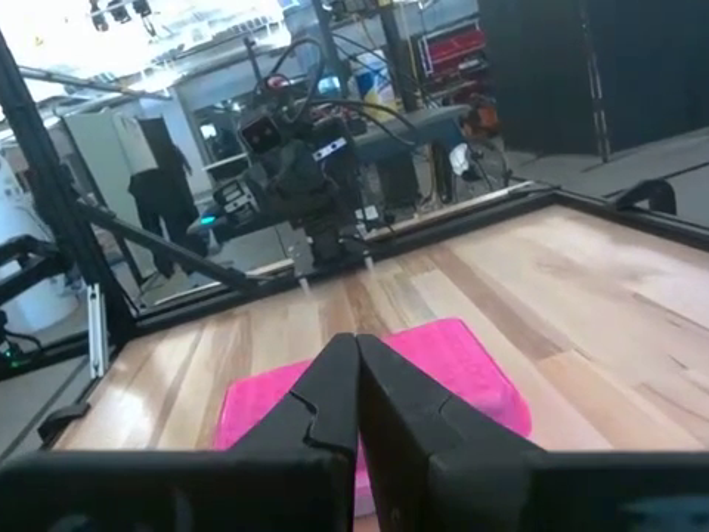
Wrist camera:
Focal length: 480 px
Operator: Which is closer to the camera if you compare the spot at pixel (149, 39) and the spot at pixel (609, 288)?
A: the spot at pixel (149, 39)
B: the spot at pixel (609, 288)
Robot: B: the spot at pixel (609, 288)
Operator: Between the spot at pixel (149, 39) and the spot at pixel (609, 288), what's the distance?
A: 755.6 cm
B: 429.9 cm
C: 244.6 cm
D: 139.2 cm
Robot: B: 429.9 cm
Operator: Looking at this photo, what's the depth of the spot at pixel (74, 37)?
A: 220.9 cm
B: 374.2 cm
Robot: B: 374.2 cm
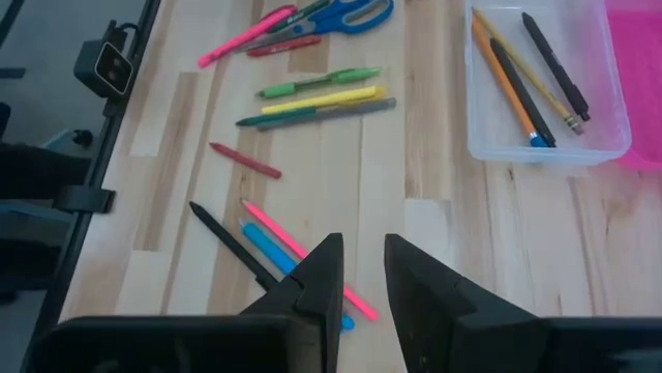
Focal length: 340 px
Operator: Which is closer to the camera if you compare the spot at pixel (284, 297) and the spot at pixel (89, 175)?
A: the spot at pixel (89, 175)
B: the spot at pixel (284, 297)
Robot: B: the spot at pixel (284, 297)
Operator: Between the spot at pixel (367, 279) and the spot at pixel (320, 126), what's the distance?
A: 16.4 cm
B: 43.0 cm
C: 69.7 cm
D: 26.5 cm
Robot: A: 16.4 cm
Operator: Looking at this photo, what's the depth of the spot at pixel (367, 279)?
A: 30.2 cm
B: 50.1 cm
Robot: A: 30.2 cm
